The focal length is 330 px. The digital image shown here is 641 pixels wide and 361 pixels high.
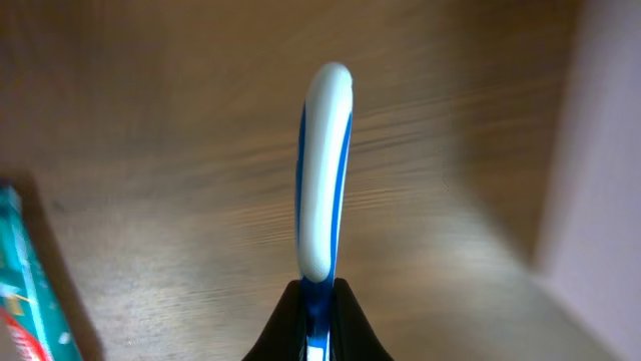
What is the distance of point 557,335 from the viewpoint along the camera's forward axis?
0.691 ft

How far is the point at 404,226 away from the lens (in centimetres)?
16.3

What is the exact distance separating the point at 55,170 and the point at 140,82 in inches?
2.21

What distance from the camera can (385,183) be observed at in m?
0.152

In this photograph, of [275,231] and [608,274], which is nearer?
[275,231]

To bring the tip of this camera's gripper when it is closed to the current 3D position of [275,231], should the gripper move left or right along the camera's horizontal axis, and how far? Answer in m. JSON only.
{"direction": "left", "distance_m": 0.021}

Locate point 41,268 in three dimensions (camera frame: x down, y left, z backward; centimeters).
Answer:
(4.2, 13.7, -15.7)

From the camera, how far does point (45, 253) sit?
154 millimetres

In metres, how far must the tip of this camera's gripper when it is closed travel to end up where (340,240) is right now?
0.069

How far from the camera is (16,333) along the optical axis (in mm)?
170

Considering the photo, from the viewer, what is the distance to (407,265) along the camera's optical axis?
0.175 meters

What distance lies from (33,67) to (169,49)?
0.166ft

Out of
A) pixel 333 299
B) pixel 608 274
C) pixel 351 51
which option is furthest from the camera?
pixel 608 274

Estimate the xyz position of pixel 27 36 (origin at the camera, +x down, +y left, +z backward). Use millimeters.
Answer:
(-52, 105, -115)

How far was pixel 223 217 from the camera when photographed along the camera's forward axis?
0.153 metres

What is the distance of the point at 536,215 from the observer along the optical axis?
0.547 ft

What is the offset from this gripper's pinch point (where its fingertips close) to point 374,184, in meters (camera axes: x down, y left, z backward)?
(-0.033, -0.026, -0.056)

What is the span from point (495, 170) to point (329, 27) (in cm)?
10.0

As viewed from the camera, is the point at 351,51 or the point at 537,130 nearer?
the point at 351,51

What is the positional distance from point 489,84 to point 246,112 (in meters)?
0.101

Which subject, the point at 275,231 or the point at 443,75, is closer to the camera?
the point at 443,75

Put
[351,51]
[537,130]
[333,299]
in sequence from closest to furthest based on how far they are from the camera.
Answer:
[333,299], [351,51], [537,130]

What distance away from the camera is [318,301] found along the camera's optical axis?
80 mm

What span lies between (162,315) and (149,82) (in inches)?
4.90

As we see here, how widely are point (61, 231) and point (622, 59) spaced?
10.15 inches

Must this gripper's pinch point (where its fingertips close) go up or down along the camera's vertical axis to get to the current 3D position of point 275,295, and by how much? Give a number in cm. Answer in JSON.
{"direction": "down", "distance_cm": 2.8}

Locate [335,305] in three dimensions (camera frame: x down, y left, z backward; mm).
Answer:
(29, -3, -76)
